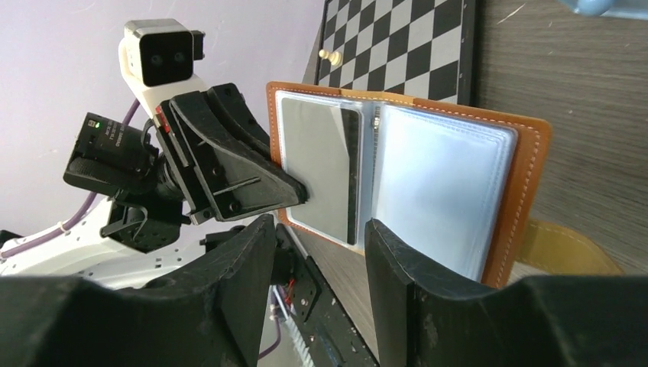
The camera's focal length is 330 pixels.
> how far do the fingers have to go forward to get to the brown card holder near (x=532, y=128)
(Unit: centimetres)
0.9 centimetres
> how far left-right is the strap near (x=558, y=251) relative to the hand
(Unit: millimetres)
Right 95 millimetres
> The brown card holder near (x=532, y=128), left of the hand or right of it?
Right
